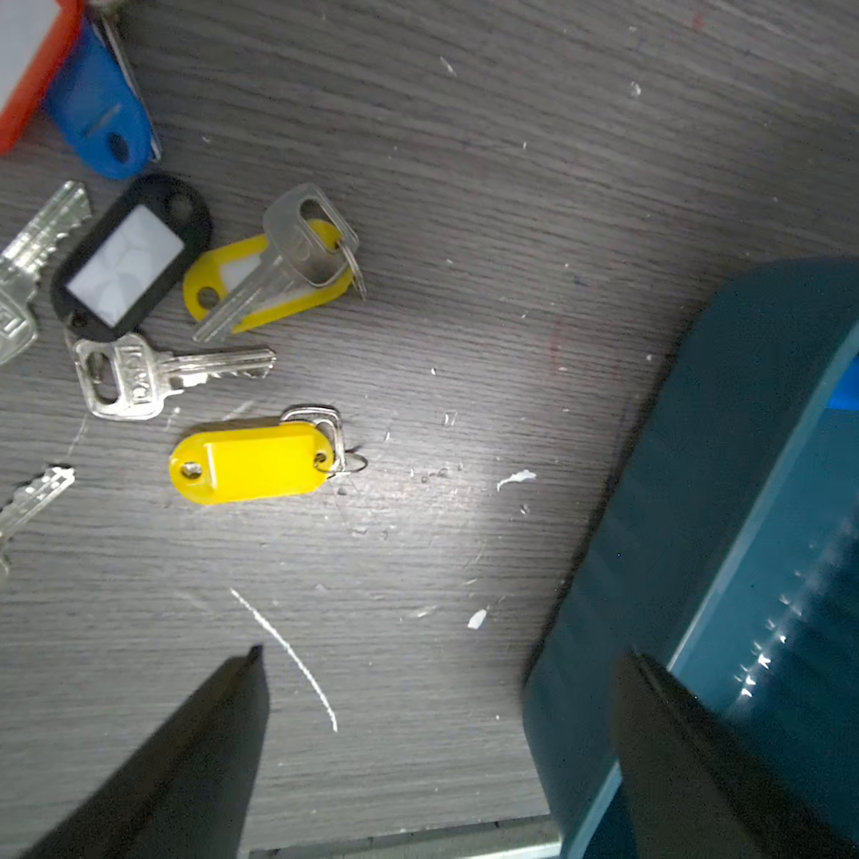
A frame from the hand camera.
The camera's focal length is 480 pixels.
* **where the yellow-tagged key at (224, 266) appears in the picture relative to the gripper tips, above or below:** above
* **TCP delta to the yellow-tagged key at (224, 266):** 5.7 cm to the left, 6.2 cm up, 7.6 cm forward
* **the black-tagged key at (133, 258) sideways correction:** 7.8 cm to the left
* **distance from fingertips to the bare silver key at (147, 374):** 11.1 cm
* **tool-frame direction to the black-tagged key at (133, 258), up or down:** up
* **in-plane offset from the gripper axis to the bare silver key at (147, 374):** 8.1 cm to the left, 3.6 cm up
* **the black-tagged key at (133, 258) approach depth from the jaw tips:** 7.0 cm
